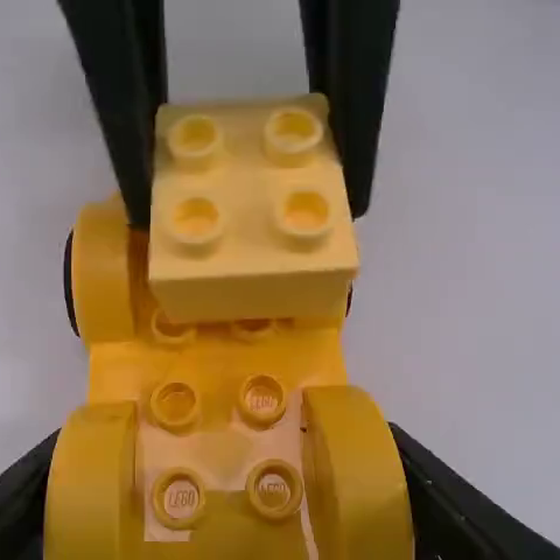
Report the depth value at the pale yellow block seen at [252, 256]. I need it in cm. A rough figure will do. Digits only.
7
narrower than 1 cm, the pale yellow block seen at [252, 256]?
no
